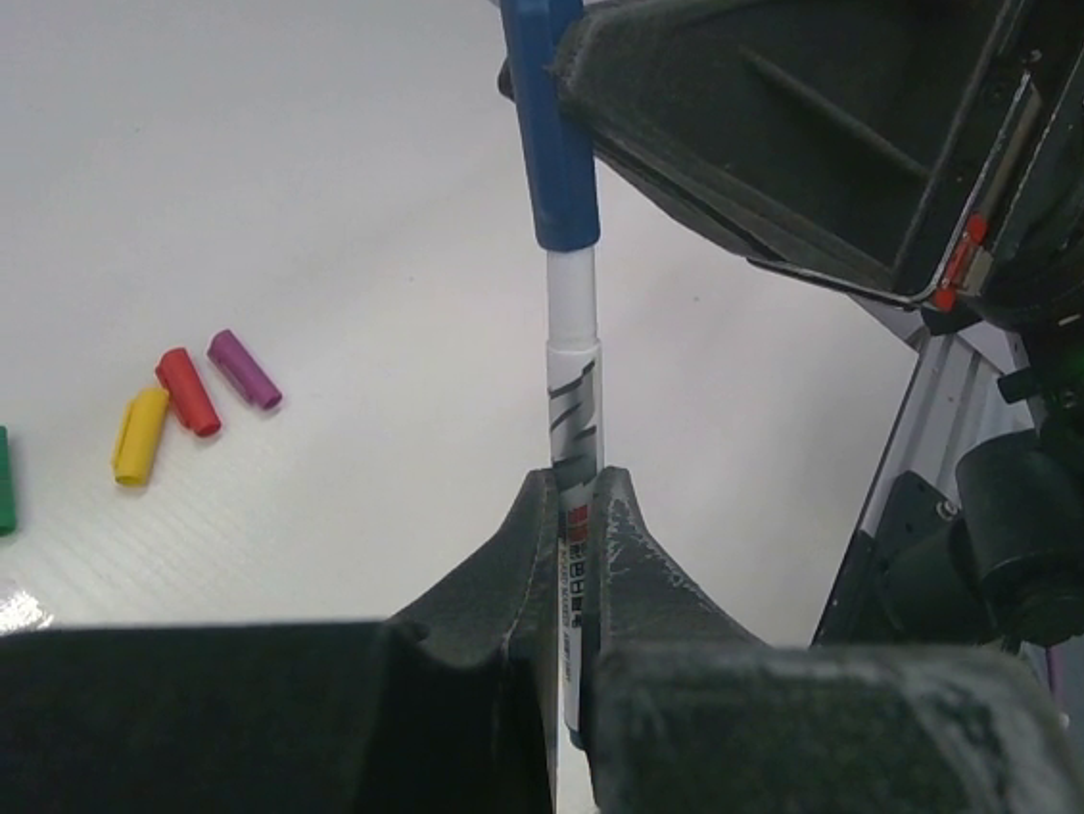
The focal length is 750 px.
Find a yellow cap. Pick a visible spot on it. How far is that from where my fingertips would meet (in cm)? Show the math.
Where the fingertips would meet: at (582, 485), depth ≈ 14.8 cm
Yellow cap: at (137, 436), depth ≈ 30.0 cm
Ahead = object depth − fingertip depth = 30.0 − 14.8 = 15.2 cm
Right of the fingertips ≈ -19.0 cm
Down from the fingertips ≈ 0.6 cm
Total distance = √(ahead² + right² + down²) = √(15.2² + (-19.0)² + 0.6²) = 24.3 cm
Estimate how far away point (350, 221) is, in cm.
42.8
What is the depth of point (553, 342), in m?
0.128
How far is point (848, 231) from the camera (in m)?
0.146
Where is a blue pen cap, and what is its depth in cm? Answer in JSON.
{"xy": [553, 104], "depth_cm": 11.4}
